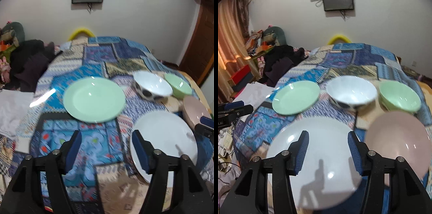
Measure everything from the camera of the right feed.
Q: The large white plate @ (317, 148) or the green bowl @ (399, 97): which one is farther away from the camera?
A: green bowl
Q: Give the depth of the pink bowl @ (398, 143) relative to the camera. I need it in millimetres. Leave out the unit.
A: 168
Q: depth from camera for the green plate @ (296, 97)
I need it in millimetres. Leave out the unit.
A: 355
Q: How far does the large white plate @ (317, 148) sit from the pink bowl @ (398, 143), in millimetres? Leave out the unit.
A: 176
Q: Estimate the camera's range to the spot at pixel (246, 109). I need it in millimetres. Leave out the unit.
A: 189
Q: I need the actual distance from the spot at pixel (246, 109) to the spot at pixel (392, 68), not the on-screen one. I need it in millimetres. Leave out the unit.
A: 616
